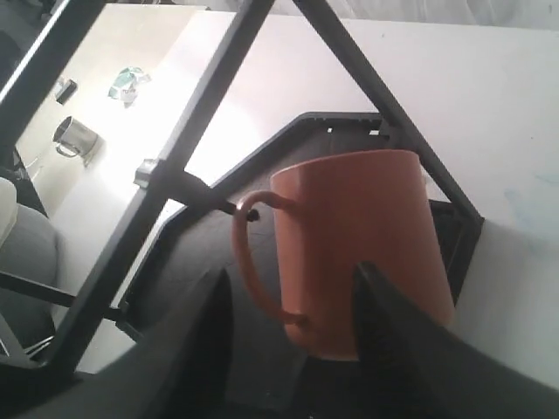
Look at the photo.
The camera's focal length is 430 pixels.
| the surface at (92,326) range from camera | 17.4 cm |
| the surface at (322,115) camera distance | 35.8 cm |
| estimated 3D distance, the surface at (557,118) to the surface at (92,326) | 48.2 cm |
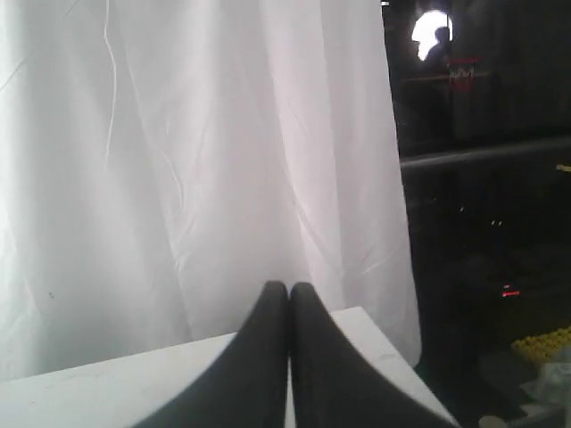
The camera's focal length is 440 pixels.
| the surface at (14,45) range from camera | 62.3 cm |
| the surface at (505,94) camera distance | 120.0 cm |
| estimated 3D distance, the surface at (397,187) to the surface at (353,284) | 20.0 cm |
